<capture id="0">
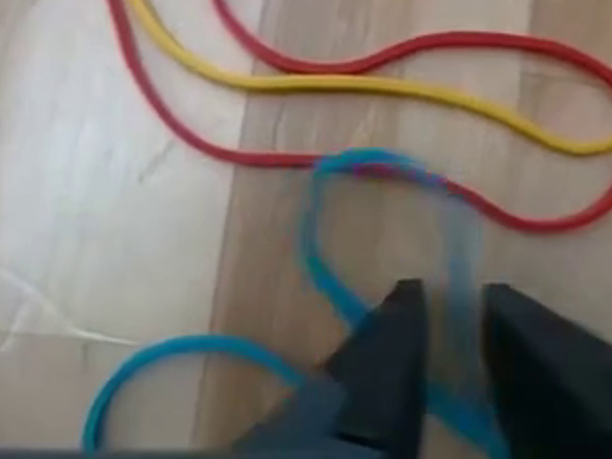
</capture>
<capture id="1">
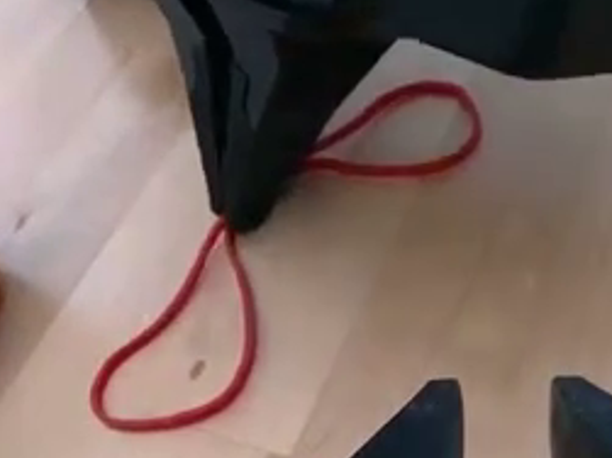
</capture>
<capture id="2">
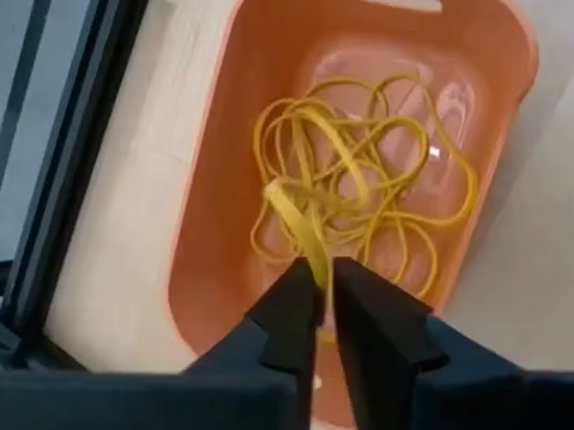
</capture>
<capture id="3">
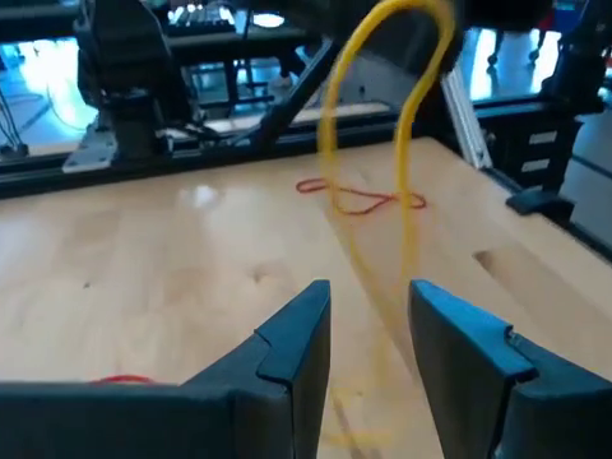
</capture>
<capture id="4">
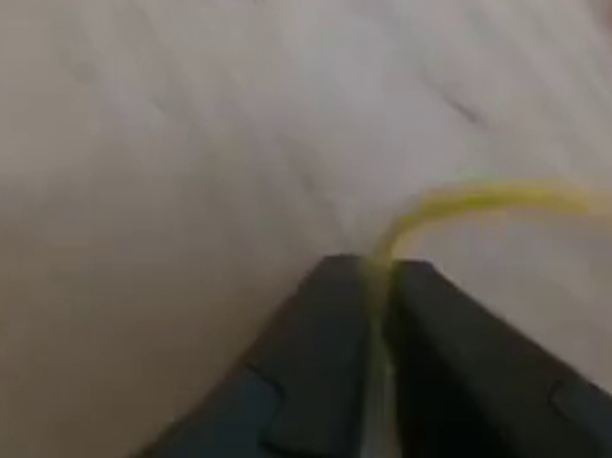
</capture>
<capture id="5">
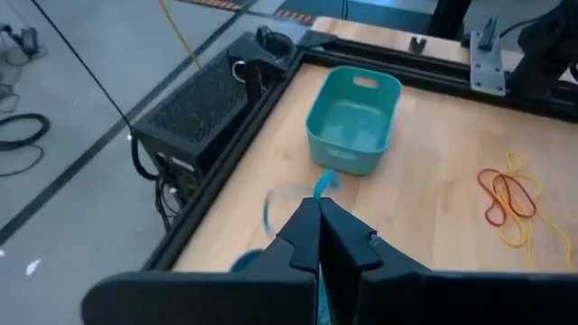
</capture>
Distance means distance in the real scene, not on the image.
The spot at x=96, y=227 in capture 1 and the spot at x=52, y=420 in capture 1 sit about 6.8 cm from each other.
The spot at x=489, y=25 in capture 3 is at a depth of 18.0 cm.
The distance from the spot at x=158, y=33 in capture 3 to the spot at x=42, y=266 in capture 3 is 25.4 cm.
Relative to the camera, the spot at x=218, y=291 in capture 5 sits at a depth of 3.5 cm.
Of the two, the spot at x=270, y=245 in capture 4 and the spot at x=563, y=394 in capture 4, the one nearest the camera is the spot at x=563, y=394 in capture 4.
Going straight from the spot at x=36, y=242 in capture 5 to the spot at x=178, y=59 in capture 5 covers 136.3 cm.
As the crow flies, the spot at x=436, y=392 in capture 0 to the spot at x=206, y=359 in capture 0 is 3.7 cm.
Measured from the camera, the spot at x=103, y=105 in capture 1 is 30.9 cm away.
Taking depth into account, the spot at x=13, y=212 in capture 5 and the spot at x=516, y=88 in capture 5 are 182.9 cm apart.
